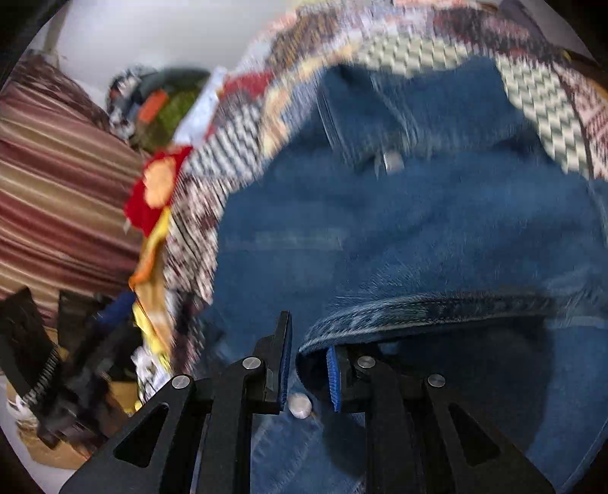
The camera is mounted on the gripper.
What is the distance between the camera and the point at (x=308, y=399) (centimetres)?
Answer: 14.1 cm
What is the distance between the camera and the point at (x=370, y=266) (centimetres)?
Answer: 16.5 cm
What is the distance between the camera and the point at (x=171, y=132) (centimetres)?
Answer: 116.3 cm
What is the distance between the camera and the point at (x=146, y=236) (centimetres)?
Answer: 53.6 cm
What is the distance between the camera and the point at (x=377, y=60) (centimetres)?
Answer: 18.2 cm
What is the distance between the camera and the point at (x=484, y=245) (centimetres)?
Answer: 12.0 cm
